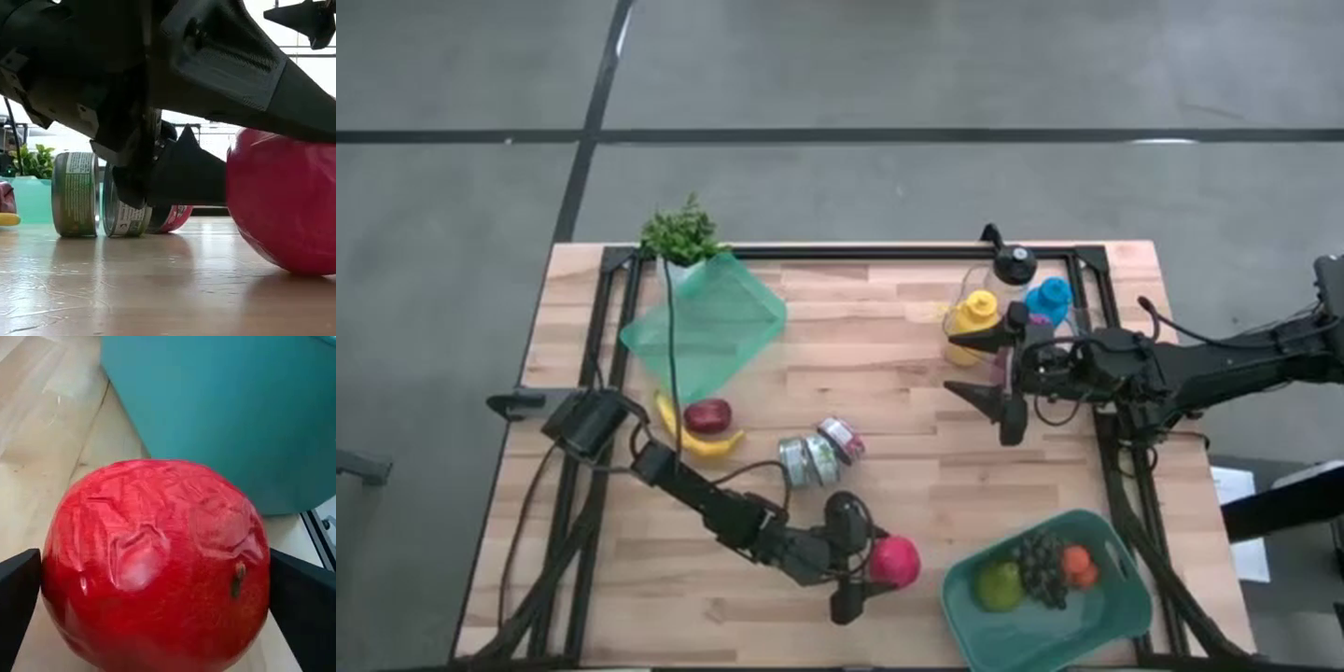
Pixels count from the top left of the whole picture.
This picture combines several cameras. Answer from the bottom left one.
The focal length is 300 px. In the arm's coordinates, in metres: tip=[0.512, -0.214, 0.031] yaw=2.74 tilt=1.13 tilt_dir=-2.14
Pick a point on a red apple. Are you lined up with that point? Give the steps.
Red apple: at (156, 565)
Going straight down, the gripper lands at: (151, 559)
Error right in the image ≈ -0.011 m
Error up in the image ≈ -0.020 m
Image right, in the arm's axes = (cos(yaw), sin(yaw)) = (cos(2.74), sin(2.74)) = (-0.920, 0.391)
Image up, in the arm's axes = (-sin(yaw), cos(yaw)) = (-0.391, -0.920)
Move = error right × image right + error up × image up = -0.011 × (-0.920, 0.391) + (-0.020) × (-0.391, -0.920) = (0.018, 0.014) m
Target = tip + move = (0.512, -0.214) + (0.018, 0.014) = (0.530, -0.200) m
Distance to move = √(0.018² + 0.014²) = 0.023 m
Lined up (within 0.02 m)? 0.023 ≥ 0.02, so no
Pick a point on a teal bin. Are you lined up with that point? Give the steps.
Teal bin: at (261, 412)
Going straight down, the gripper lands at: (151, 559)
Error right in the image ≈ 0.044 m
Error up in the image ≈ 0.065 m
Image right, in the arm's axes = (cos(yaw), sin(yaw)) = (cos(2.74), sin(2.74)) = (-0.920, 0.391)
Image up, in the arm's axes = (-sin(yaw), cos(yaw)) = (-0.391, -0.920)
Move = error right × image right + error up × image up = 0.044 × (-0.920, 0.391) + 0.065 × (-0.391, -0.920) = (-0.066, -0.043) m
Target = tip + move = (0.512, -0.214) + (-0.066, -0.043) = (0.446, -0.257) m
Distance to move = √((-0.066)² + (-0.043)²) = 0.079 m
Lined up (within 0.02 m)? 0.079 ≥ 0.02, so no
